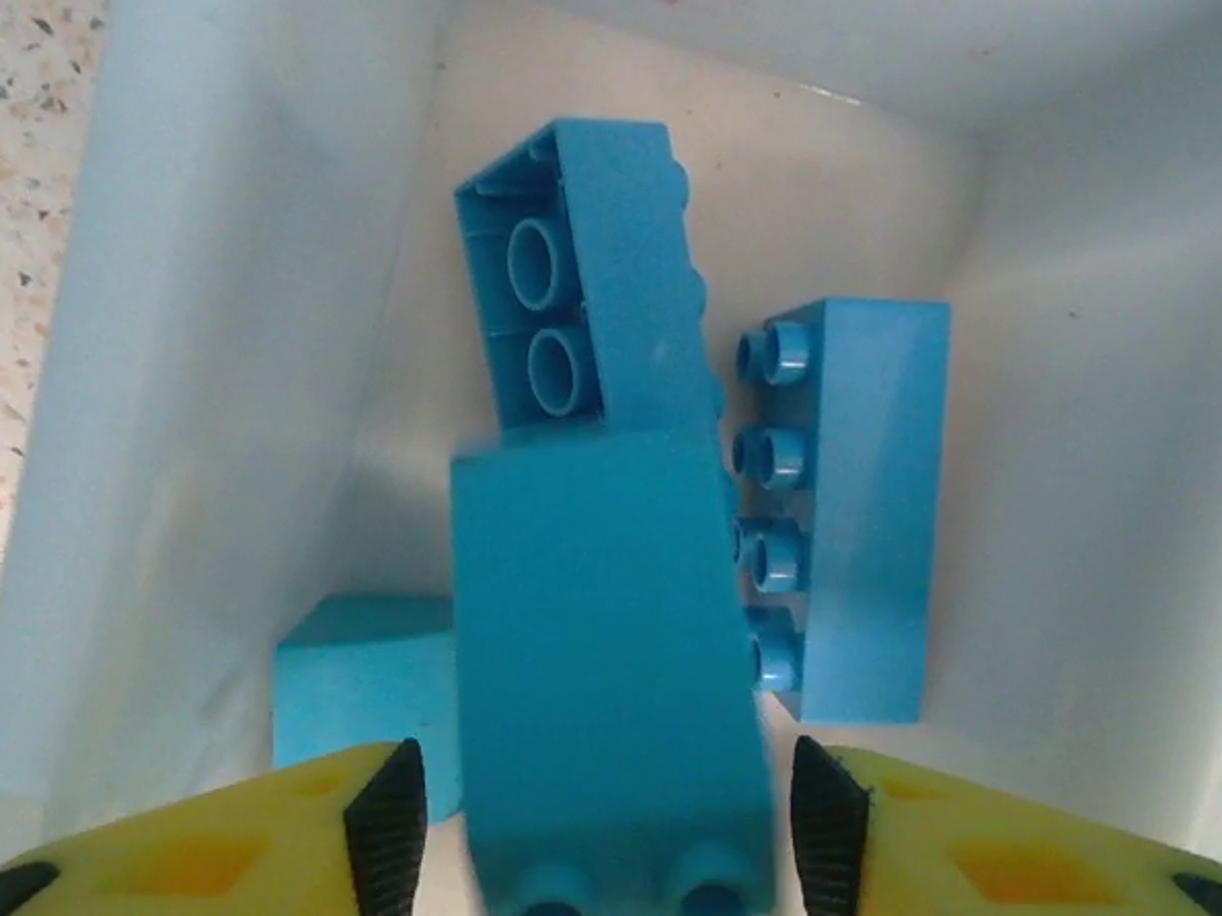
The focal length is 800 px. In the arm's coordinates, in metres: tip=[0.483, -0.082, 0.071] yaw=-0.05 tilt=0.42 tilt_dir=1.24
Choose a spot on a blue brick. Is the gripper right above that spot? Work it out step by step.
Blue brick: pixel (598, 658)
Going straight down, the gripper lands at: (608, 785)
Offset right in the image ≈ -0.002 m
Offset up in the image ≈ 0.018 m
Image right, in the arm's axes = (cos(yaw), sin(yaw)) = (cos(-0.05), sin(-0.05)) = (0.999, -0.050)
Image up, in the arm's axes = (-sin(yaw), cos(yaw)) = (0.050, 0.999)
Move = offset right × image right + offset up × image up = -0.002 × (0.999, -0.050) + 0.018 × (0.050, 0.999) = (-0.001, 0.018) m
Goal = tip + move = (0.483, -0.082) + (-0.001, 0.018) = (0.482, -0.064) m
Length of the move = √((-0.001)² + 0.018²) = 0.018 m
Lined up (within 0.02 m)? 0.018 < 0.02, so yes
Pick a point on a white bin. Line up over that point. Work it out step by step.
White bin: pixel (208, 411)
Going straight down, the gripper lands at: (608, 785)
Offset right in the image ≈ -0.039 m
Offset up in the image ≈ 0.043 m
Image right, in the arm's axes = (cos(yaw), sin(yaw)) = (cos(-0.05), sin(-0.05)) = (0.999, -0.050)
Image up, in the arm's axes = (-sin(yaw), cos(yaw)) = (0.050, 0.999)
Move = offset right × image right + offset up × image up = -0.039 × (0.999, -0.050) + 0.043 × (0.050, 0.999) = (-0.037, 0.045) m
Goal = tip + move = (0.483, -0.082) + (-0.037, 0.045) = (0.446, -0.037) m
Length of the move = √((-0.037)² + 0.045²) = 0.058 m
Lined up before the move (within 0.02 m)? 0.058 ≥ 0.02, so no
